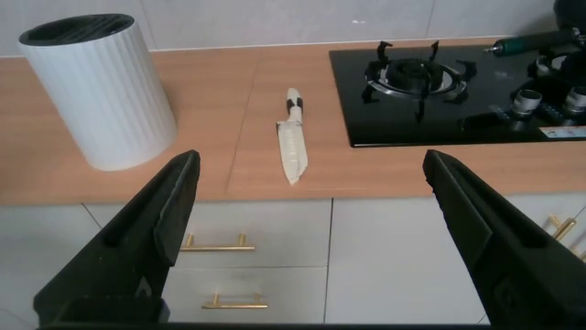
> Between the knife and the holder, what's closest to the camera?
The holder.
